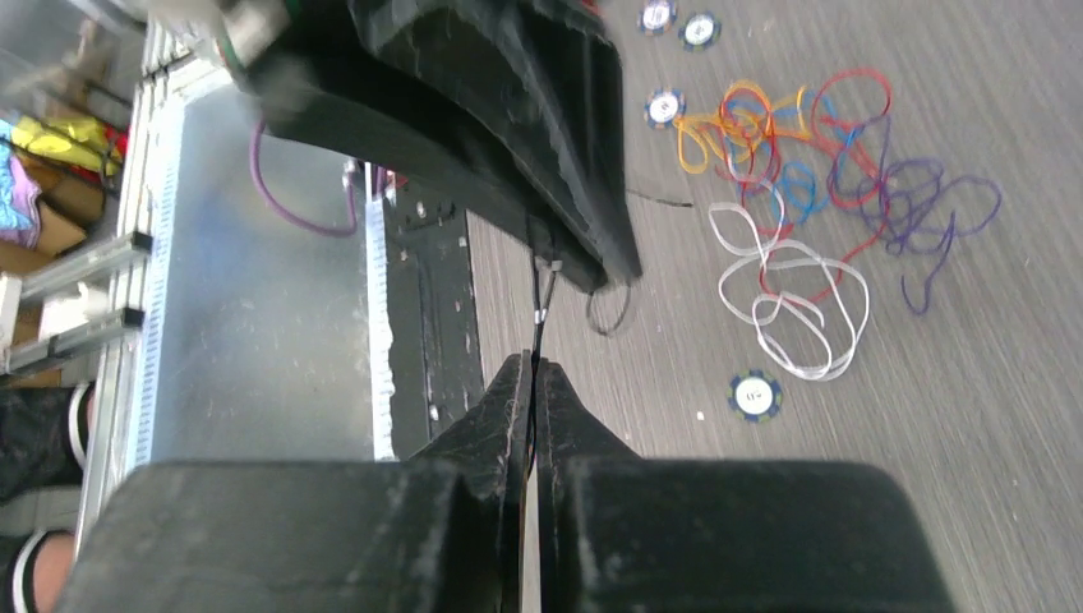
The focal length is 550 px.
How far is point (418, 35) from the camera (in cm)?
11.4
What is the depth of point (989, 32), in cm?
43.9
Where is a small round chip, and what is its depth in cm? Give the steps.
Pixel: (754, 395)
Endpoints: (744, 418), (766, 375)
Size in pixels = sqrt((766 - 744)**2 + (418 - 375)**2) = 48 px
Physical size ~ 3.8 cm
Distance = focal length * physical size / size in pixels = 550 * 3.8 / 48 = 43.5 cm
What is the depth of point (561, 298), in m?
0.522
